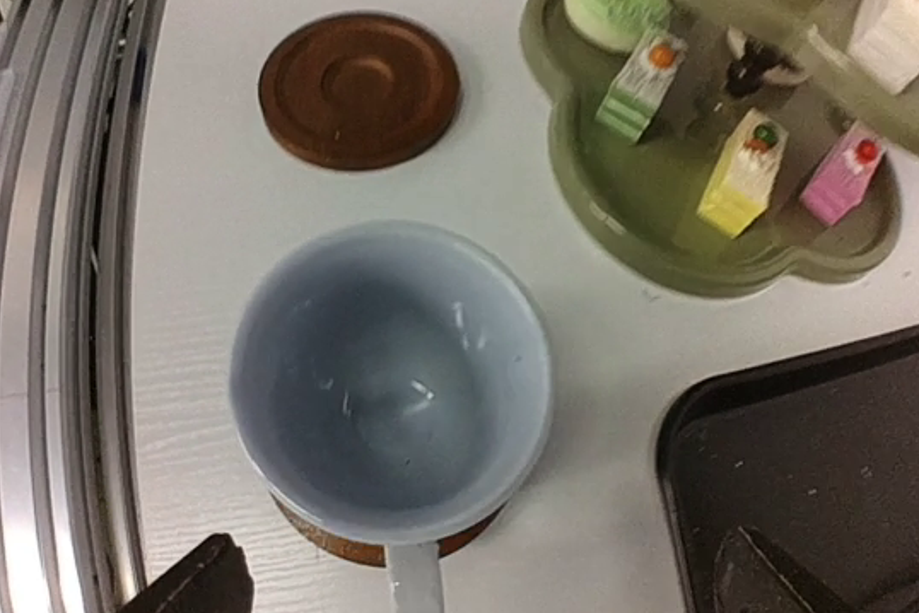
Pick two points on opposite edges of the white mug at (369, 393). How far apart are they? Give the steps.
Real size ≈ 8.6 cm
Edge pixels: (242, 317), (521, 485)
Apparent size = √((521 - 242)² + (485 - 317)²) = 326 px
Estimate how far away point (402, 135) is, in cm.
28.9
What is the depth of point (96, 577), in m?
0.187
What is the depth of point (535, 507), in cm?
23.5
